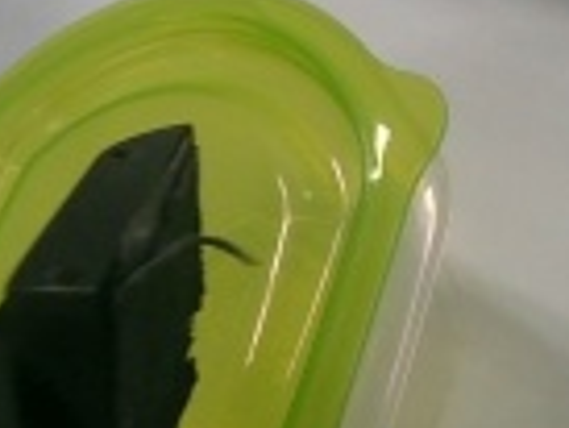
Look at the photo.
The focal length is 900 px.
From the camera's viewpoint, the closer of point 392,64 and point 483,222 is point 483,222.
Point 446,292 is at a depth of 7.0in.
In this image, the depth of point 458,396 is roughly 6.7in.
